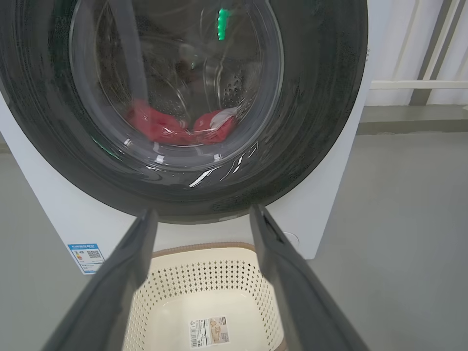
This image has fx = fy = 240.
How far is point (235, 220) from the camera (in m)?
0.494
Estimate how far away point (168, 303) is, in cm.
52.7
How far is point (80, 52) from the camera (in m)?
0.336
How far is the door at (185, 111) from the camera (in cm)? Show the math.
Real span ≈ 53.3 cm
Edges: (7, 111), (360, 111)
Apparent span = 360 − 7 = 353 px
Distance = focal length × real span / apparent span = 240 × 53.3 / 353 = 36.2 cm
